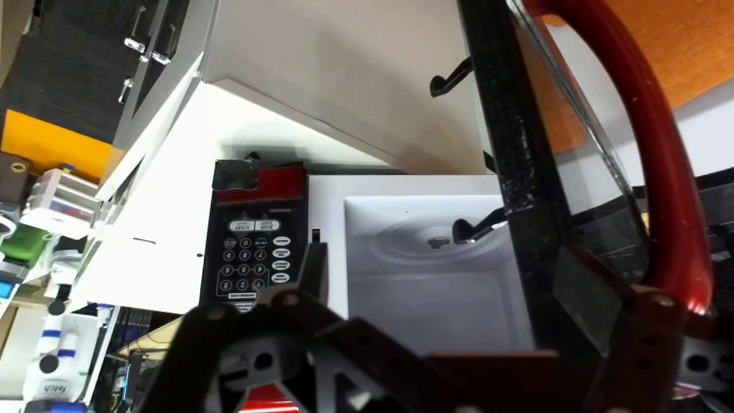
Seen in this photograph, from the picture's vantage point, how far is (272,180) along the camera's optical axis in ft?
1.478

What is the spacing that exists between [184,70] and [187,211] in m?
0.220

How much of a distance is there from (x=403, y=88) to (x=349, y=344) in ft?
1.861

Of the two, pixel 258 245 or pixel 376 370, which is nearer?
pixel 376 370

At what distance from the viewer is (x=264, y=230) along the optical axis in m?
0.425

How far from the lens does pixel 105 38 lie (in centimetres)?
177.8

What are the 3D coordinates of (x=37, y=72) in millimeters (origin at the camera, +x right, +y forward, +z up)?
(-1558, 1982, 638)

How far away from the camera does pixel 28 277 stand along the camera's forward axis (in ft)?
12.822

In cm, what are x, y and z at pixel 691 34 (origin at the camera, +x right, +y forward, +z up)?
(54.1, 70.7, 29.2)

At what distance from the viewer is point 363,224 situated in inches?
21.42

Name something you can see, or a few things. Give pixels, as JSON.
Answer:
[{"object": "door", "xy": [514, 149]}]

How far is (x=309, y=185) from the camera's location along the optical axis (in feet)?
1.565

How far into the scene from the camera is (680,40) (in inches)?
28.34

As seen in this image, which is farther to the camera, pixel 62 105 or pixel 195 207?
pixel 62 105

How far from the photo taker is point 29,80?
6.667 ft

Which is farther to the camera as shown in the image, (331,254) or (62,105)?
(62,105)

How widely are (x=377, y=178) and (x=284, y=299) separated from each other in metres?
0.391

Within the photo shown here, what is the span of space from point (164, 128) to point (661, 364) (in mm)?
544
